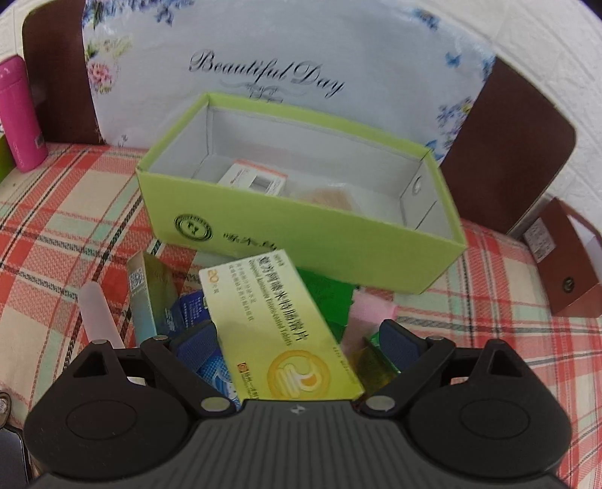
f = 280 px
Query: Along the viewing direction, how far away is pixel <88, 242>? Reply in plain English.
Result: From the look of it, pixel <88, 242> is 23.1 cm from the camera.
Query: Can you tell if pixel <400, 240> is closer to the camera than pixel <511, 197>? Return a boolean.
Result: true
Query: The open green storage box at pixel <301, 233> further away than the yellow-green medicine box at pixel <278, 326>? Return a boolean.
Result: true
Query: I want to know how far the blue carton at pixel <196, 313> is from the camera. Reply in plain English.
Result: The distance from the camera to the blue carton at pixel <196, 313> is 20.0 cm.
